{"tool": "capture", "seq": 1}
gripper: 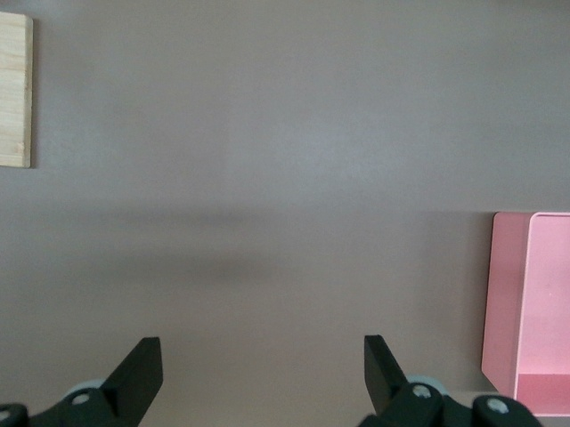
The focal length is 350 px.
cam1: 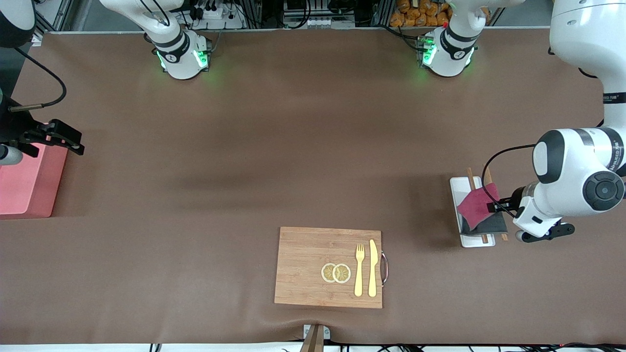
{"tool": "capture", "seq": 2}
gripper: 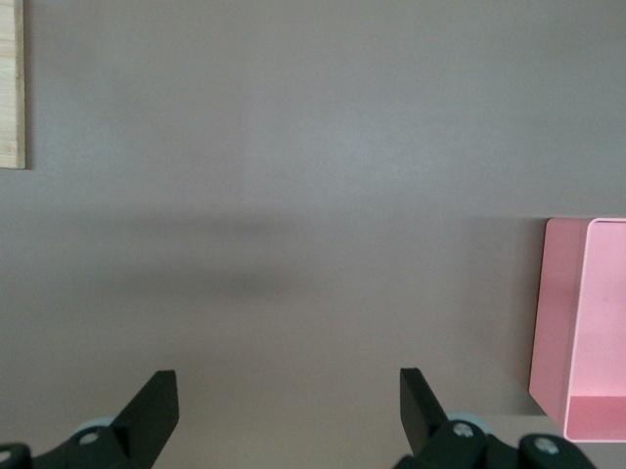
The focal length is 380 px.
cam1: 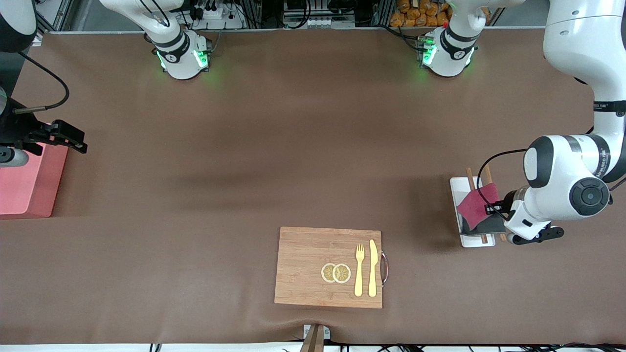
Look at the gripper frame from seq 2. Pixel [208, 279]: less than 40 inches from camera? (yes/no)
Yes

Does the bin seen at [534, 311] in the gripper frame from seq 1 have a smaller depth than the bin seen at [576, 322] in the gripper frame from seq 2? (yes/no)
No

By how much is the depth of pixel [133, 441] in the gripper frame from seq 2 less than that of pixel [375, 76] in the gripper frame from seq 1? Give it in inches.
17.9 inches

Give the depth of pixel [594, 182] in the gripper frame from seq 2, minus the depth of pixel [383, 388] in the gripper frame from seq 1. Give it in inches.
18.1 inches

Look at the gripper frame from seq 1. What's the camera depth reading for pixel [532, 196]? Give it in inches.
Approx. 23.5 inches

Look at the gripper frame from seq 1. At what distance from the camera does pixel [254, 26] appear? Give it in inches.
Approx. 22.0 inches

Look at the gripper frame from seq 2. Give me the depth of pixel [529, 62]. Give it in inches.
Approx. 21.8 inches

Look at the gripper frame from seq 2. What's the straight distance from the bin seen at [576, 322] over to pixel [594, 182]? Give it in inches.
Approx. 9.0 inches

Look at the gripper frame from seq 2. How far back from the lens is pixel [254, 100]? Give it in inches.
Approx. 21.8 inches

